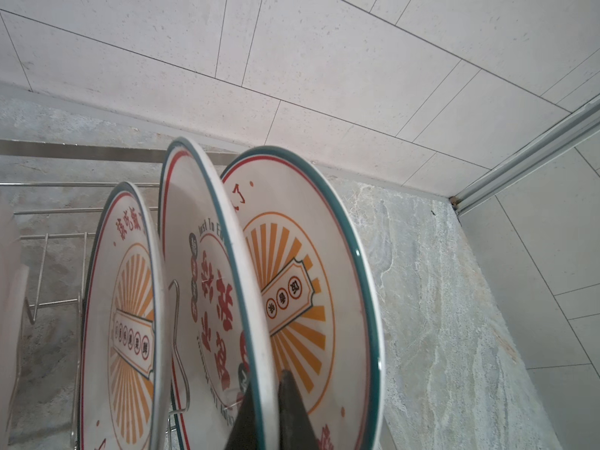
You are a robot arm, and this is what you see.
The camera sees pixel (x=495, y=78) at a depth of 42 cm.
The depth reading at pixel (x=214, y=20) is 30 cm.
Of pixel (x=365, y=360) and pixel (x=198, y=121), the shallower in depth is pixel (x=365, y=360).
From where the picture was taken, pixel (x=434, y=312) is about 41 cm away.
